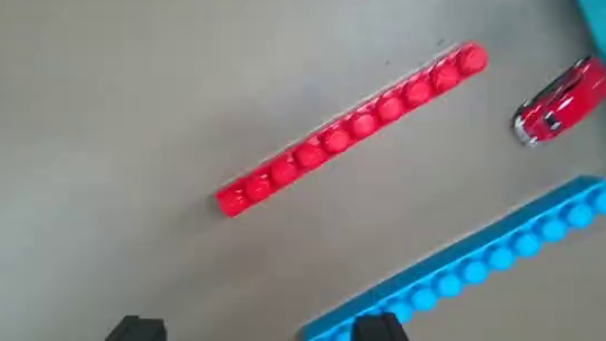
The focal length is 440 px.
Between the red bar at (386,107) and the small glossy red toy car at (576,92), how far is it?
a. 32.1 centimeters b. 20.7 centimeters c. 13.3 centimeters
b
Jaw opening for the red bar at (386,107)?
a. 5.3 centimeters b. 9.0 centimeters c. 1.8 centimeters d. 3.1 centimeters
d
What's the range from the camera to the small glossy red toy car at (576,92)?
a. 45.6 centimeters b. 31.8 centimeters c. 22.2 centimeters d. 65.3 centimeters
a
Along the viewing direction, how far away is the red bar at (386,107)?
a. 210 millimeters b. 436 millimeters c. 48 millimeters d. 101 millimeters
b
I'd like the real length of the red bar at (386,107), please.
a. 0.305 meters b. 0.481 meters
a
